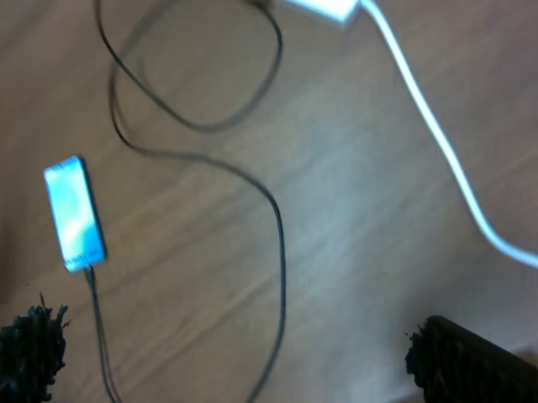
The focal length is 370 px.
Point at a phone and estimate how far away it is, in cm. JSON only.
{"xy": [65, 175], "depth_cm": 53.6}
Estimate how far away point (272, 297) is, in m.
0.433
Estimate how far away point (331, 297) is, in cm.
41.0
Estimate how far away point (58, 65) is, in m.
0.562
